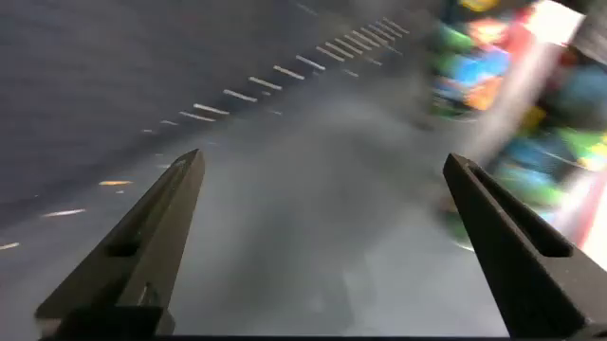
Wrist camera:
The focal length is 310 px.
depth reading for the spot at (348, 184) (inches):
13.2
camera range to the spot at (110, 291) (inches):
2.7
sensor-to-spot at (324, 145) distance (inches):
14.8
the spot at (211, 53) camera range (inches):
12.0
